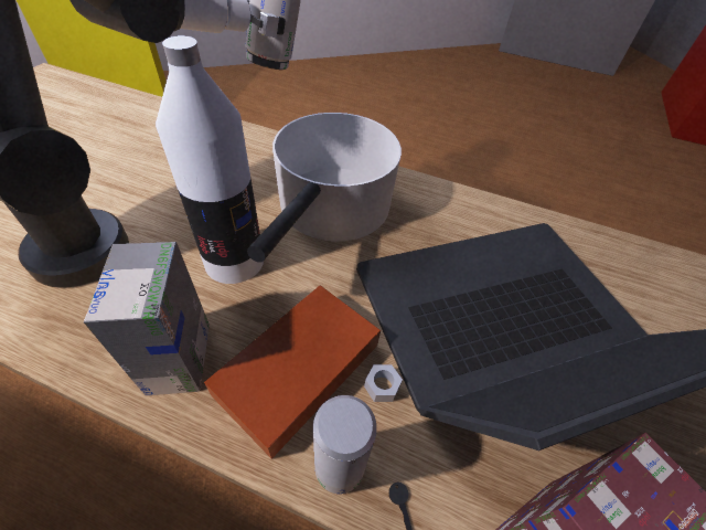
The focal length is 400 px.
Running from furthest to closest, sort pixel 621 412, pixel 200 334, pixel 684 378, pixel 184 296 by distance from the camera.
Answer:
pixel 200 334, pixel 184 296, pixel 684 378, pixel 621 412

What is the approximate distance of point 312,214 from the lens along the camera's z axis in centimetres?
60.9

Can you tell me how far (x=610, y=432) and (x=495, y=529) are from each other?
190 millimetres

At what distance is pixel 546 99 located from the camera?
2.357 meters

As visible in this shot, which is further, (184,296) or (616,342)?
(616,342)

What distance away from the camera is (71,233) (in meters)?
0.528

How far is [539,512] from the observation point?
0.310 metres

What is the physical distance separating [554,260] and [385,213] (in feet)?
0.916

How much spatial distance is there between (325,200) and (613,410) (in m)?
0.423

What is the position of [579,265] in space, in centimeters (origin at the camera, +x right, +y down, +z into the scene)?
(35.9, 0.1, 62.9)

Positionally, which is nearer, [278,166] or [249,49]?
[278,166]

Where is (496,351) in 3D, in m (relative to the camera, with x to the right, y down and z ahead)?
(0.188, 0.113, 0.519)

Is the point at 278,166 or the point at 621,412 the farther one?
the point at 278,166

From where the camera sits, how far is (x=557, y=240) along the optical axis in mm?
664

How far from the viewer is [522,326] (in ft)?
1.795

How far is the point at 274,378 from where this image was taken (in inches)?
17.64

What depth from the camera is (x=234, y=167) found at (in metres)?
0.447

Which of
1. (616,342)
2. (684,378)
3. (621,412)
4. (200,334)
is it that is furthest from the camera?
(616,342)

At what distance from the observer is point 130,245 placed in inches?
15.86

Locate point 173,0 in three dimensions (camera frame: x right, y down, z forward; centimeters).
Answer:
(-26.2, -38.5, 58.1)

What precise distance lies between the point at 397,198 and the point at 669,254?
1.540ft

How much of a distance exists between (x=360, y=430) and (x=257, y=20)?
0.666m

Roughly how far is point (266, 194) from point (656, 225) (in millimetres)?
1731
